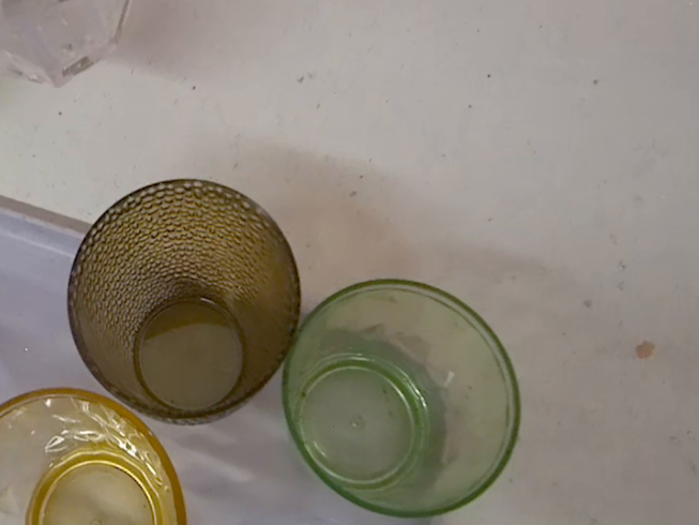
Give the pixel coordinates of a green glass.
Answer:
(398, 399)

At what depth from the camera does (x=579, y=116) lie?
396 millimetres

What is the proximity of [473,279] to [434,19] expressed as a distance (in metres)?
0.128

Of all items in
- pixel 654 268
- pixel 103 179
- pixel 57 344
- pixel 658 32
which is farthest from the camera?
pixel 658 32

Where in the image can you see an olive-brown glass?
(185, 299)

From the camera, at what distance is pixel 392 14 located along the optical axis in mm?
400

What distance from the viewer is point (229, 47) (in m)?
0.380

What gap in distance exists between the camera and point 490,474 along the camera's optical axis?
254 mm

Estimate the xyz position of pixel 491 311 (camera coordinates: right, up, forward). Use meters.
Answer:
(0.055, -0.021, 0.359)

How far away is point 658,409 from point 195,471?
19.0cm

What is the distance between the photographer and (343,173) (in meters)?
0.369

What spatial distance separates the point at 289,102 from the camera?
14.79 inches

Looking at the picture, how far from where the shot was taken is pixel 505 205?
376 millimetres

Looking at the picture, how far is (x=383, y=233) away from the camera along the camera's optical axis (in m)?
0.362

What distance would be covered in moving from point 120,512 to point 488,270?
0.632ft

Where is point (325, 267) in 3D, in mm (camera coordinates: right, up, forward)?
(-14, -2, 353)

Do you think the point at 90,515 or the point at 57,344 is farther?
the point at 57,344

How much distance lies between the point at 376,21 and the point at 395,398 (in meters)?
0.181

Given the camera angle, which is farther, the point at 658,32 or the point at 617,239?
the point at 658,32
